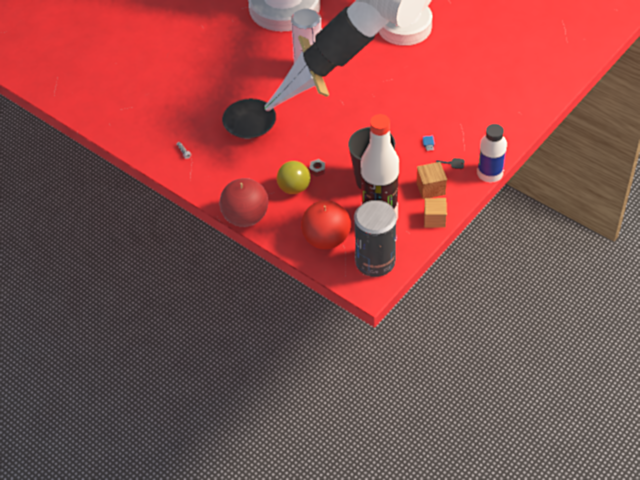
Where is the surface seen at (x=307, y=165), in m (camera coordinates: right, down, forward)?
(-0.022, -0.130, 2.140)

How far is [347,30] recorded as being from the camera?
6.428 ft

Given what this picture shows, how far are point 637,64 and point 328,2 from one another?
67.7 centimetres

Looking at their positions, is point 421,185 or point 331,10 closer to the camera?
point 421,185

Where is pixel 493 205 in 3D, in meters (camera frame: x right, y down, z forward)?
(0.437, -0.087, 3.081)

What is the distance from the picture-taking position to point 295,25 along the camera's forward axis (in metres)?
2.171

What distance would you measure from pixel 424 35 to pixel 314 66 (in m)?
0.381

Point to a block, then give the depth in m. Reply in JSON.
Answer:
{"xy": [431, 180], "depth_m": 2.055}

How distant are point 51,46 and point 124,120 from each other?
25.7 centimetres

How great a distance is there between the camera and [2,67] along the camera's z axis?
2.320m

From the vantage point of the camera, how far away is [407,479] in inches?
103.21

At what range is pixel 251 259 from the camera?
9.849 ft

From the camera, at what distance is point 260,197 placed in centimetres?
201.7

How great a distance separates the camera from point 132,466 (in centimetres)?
266.4

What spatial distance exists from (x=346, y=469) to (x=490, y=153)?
35.58 inches

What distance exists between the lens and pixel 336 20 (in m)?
1.973

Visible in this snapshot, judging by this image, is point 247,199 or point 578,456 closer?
point 247,199
